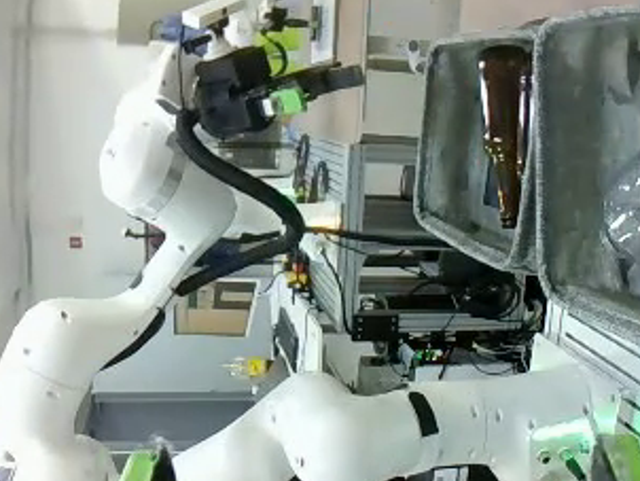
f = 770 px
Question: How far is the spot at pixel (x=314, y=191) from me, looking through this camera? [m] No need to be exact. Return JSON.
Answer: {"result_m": 2.54}

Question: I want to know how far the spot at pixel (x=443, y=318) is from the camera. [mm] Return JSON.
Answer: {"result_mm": 2485}

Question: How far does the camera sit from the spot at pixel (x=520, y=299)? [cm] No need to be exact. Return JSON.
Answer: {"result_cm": 244}

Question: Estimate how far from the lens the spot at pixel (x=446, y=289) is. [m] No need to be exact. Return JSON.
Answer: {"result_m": 2.58}

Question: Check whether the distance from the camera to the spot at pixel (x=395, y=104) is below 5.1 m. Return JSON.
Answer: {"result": true}

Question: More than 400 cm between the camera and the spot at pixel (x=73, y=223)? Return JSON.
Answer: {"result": true}

